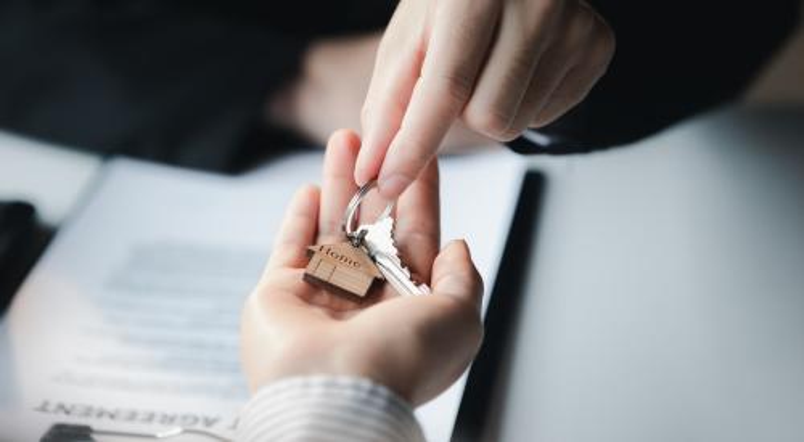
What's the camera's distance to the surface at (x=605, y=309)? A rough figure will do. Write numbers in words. six hundred thirty-six millimetres
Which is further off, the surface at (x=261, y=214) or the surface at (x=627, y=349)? the surface at (x=261, y=214)
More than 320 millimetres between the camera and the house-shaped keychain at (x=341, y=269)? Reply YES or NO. YES
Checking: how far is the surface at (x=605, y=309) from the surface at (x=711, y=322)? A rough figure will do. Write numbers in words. fifty millimetres
